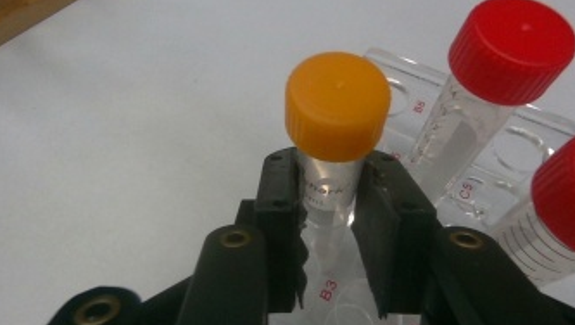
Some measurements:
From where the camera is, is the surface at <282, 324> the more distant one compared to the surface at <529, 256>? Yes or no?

Yes.

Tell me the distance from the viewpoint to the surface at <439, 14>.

About 26.5 centimetres.

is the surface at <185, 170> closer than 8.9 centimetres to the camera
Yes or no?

No.

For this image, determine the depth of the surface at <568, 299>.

About 16.5 centimetres.

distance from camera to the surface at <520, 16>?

About 7.3 centimetres.

